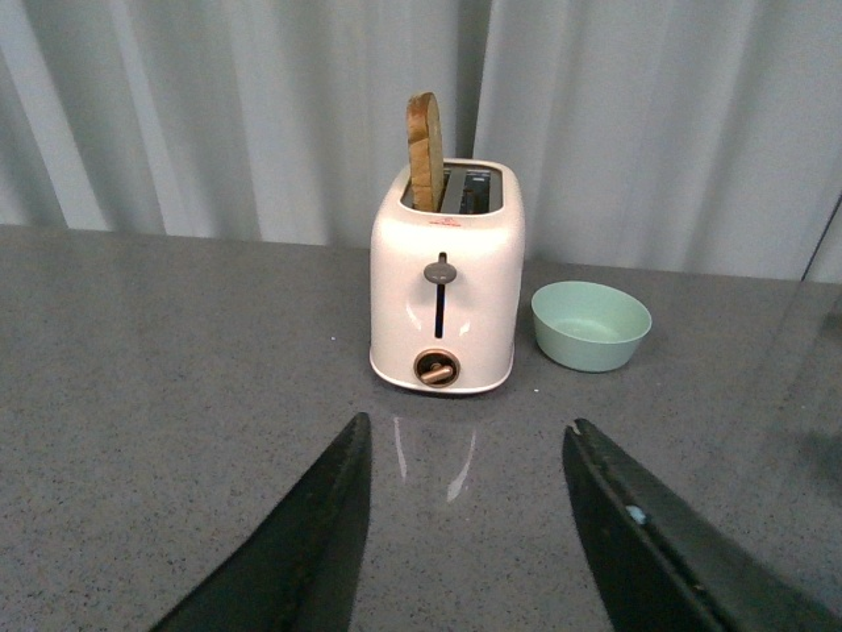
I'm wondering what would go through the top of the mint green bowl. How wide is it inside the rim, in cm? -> 12 cm
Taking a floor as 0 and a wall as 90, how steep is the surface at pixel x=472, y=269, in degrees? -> 83 deg
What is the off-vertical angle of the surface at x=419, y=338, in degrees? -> 2 deg
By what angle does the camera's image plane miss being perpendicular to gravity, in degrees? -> 60 deg
